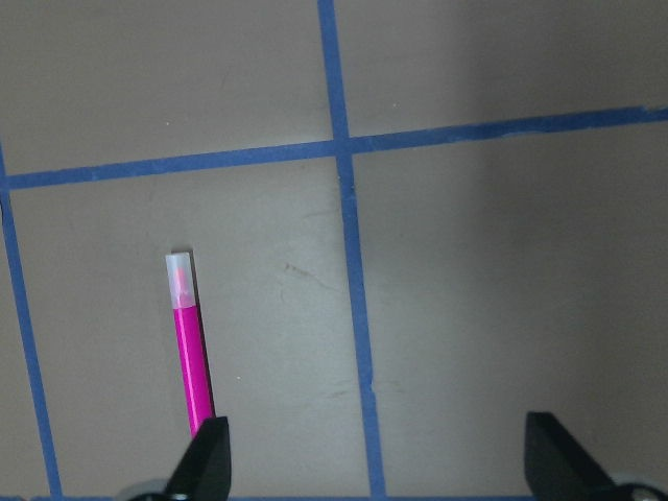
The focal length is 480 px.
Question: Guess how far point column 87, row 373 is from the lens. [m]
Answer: 0.348 m.

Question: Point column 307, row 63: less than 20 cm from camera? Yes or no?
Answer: No.

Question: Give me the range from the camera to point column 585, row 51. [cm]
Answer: 27.8 cm.

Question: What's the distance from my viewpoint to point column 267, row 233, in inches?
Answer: 12.5 in.

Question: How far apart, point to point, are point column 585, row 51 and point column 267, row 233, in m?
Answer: 0.218 m.

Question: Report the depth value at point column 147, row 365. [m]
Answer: 0.341 m.

